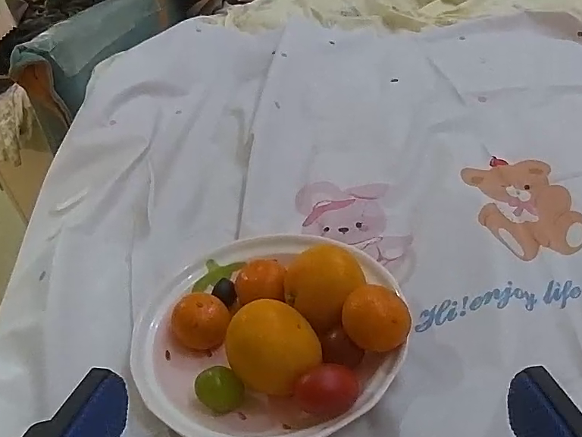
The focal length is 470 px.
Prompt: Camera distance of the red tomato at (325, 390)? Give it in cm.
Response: Approx. 26.0 centimetres

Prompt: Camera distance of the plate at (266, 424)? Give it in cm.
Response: Approx. 28.1 centimetres

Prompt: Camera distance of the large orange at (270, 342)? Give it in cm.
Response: Approx. 27.3 centimetres

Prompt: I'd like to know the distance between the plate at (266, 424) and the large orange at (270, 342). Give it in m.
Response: Approx. 0.057 metres

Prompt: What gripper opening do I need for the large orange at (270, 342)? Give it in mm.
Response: Approx. 55 millimetres

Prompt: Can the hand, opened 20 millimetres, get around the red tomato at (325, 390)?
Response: No

